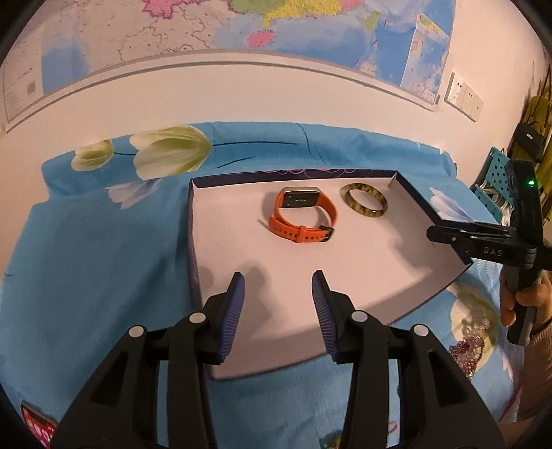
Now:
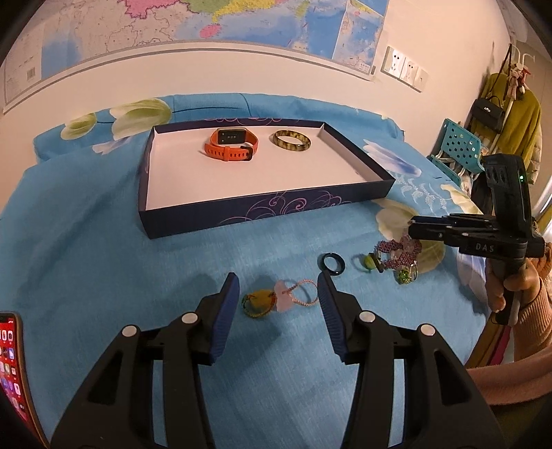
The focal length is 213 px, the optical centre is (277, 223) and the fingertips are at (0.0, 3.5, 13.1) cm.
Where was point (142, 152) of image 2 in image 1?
[179, 217]
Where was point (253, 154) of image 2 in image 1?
[332, 234]
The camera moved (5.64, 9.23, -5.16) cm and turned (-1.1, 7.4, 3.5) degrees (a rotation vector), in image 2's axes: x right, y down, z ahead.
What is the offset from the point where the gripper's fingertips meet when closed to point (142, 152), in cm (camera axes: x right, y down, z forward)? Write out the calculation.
In image 1: (179, 217)
Lens distortion: too large to triangulate
Depth ≈ 23.6 cm
Right of the camera ≈ -18.4 cm
Down from the camera ≈ -9.7 cm
From the fingertips = (right, down, depth) − fingertips = (-18.4, -9.7, 23.6) − (0.0, 3.5, 13.1) = (-18.4, -13.2, 10.5) cm
Between the fingers? no
